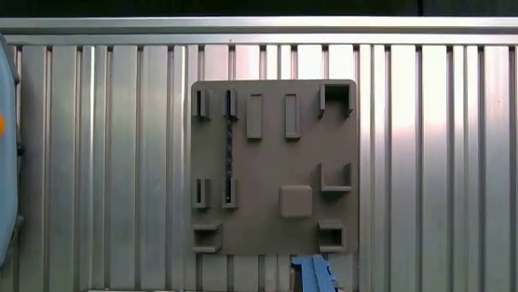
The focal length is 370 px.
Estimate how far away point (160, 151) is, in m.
0.468
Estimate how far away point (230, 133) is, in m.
0.450
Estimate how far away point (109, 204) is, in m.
0.468
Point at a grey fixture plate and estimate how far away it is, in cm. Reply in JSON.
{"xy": [292, 187], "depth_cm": 32.2}
